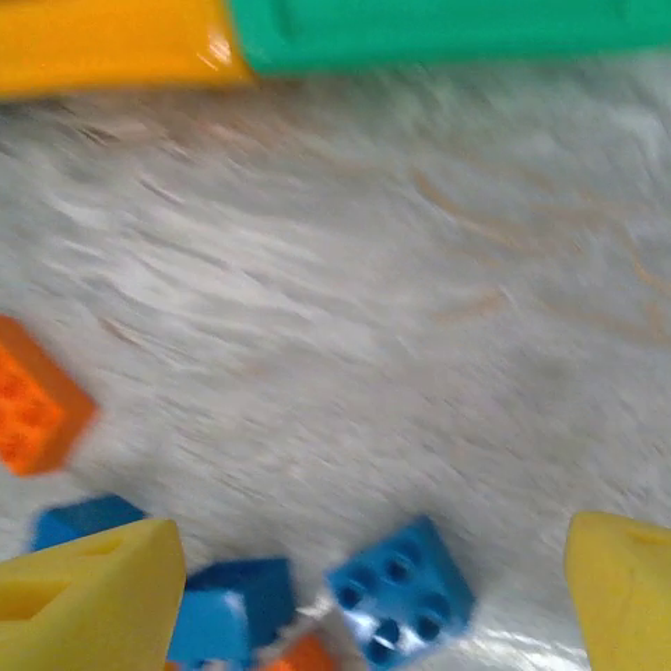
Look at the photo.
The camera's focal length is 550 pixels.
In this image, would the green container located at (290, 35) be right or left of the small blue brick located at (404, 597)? Left
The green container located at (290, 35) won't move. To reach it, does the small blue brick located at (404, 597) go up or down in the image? Up
